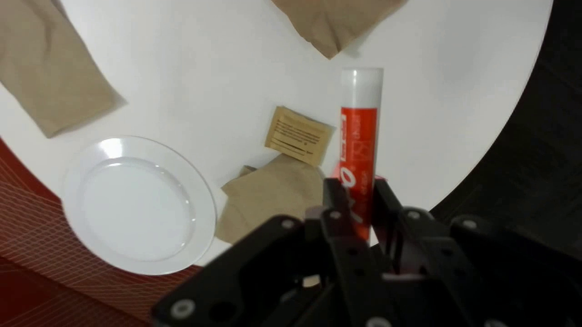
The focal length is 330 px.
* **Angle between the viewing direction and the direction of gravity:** 21°
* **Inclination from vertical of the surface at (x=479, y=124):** 90°
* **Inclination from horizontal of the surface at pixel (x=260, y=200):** 7°
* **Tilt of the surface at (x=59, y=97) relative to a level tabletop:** 2°
